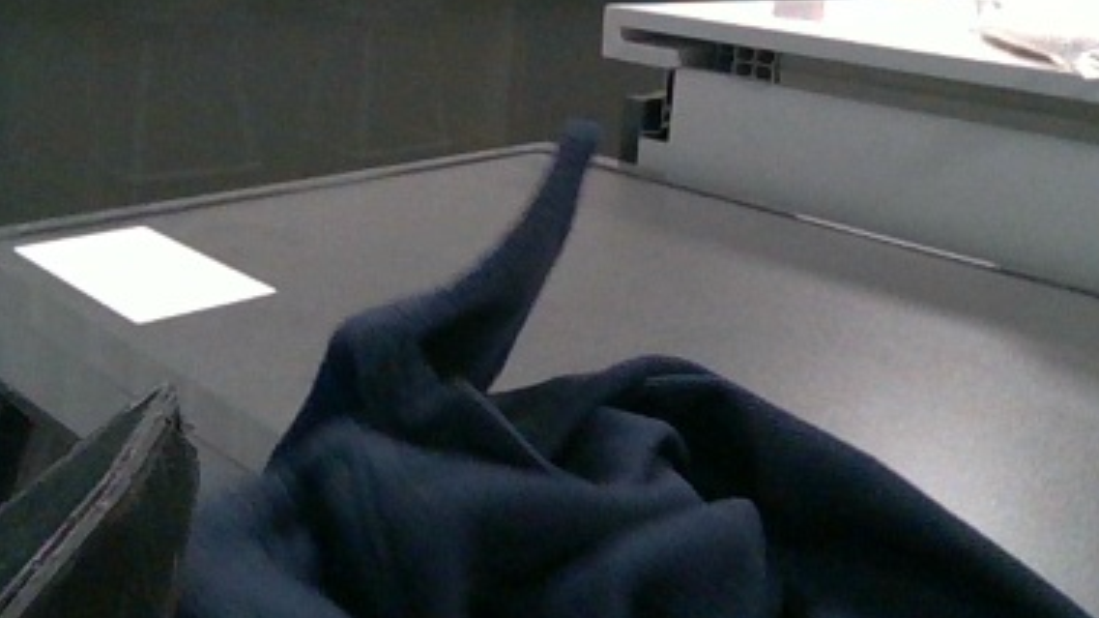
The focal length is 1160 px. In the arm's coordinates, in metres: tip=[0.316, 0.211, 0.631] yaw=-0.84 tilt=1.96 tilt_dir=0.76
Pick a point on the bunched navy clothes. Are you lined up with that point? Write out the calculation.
Bunched navy clothes: pixel (613, 593)
Spot straight below the gripper: below the picture
Gap right in the picture ≈ 0.009 m
Gap up in the picture ≈ 0.100 m
Picture right, in the arm's axes = (cos(yaw), sin(yaw)) = (cos(-0.84), sin(-0.84)) = (0.667, -0.745)
Picture up, in the arm's axes = (-sin(yaw), cos(yaw)) = (0.745, 0.667)
Move = gap right × picture right + gap up × picture up = 0.009 × (0.667, -0.745) + 0.100 × (0.745, 0.667) = (0.081, 0.060) m
Target = tip + move = (0.316, 0.211) + (0.081, 0.060) = (0.397, 0.271) m
Distance to move = √(0.081² + 0.060²) = 0.101 m
Lined up (within 0.02 m)? 0.101 ≥ 0.02, so no
